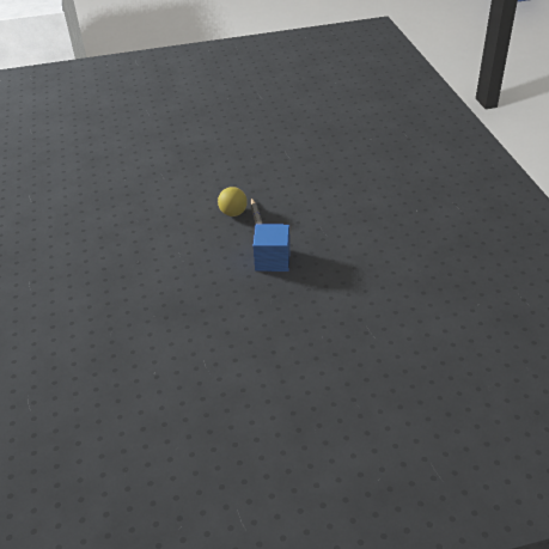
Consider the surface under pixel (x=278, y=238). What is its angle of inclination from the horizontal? around 0 degrees
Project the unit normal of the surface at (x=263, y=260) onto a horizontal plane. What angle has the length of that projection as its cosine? around 0 degrees
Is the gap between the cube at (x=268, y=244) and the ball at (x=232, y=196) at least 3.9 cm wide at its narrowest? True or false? true
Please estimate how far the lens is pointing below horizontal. around 42 degrees
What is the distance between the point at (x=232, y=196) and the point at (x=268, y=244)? around 12.9 cm
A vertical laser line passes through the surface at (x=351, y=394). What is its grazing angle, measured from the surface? around 90 degrees
